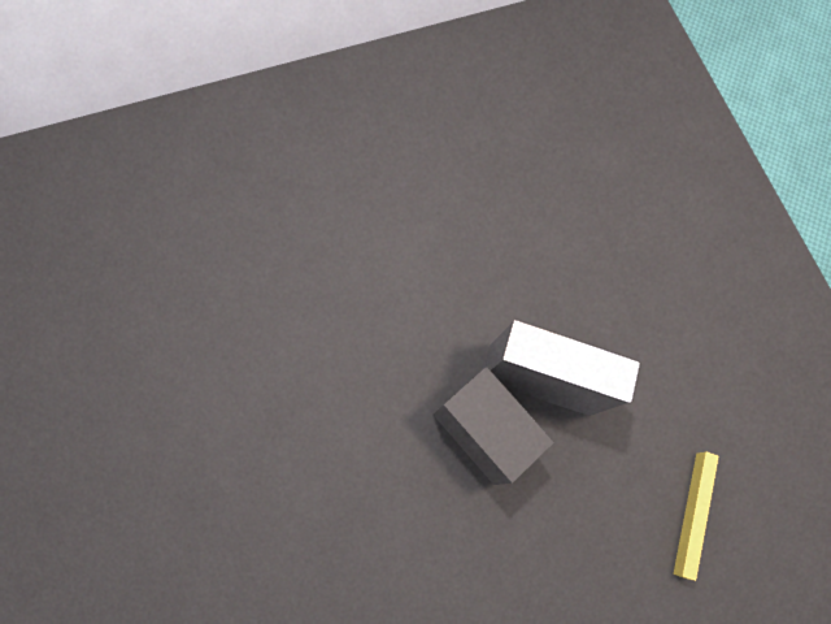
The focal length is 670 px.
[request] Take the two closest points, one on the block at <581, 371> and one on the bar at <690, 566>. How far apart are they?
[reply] 13 centimeters
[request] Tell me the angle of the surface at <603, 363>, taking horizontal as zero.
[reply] 0 deg
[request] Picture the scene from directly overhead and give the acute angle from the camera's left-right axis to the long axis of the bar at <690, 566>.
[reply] 72 deg
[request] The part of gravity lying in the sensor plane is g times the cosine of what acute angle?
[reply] 73 deg
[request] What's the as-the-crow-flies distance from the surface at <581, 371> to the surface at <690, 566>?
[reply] 25 centimeters
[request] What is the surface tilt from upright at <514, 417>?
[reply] 90 deg
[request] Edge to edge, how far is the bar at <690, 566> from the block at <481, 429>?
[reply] 18 centimeters
